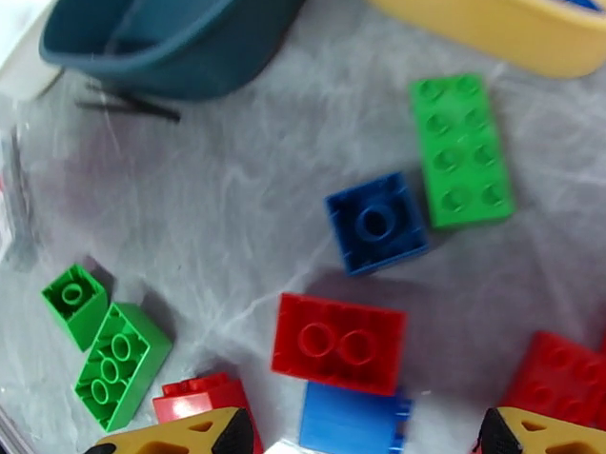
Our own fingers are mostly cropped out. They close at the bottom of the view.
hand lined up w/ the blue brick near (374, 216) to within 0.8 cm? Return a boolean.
False
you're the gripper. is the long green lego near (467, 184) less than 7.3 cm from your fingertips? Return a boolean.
False
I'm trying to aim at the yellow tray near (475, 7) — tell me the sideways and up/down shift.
Right: 4.3 cm, up: 10.1 cm
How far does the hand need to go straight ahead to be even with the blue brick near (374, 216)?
8.3 cm
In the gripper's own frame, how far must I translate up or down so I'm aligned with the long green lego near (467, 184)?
Up: 3.1 cm
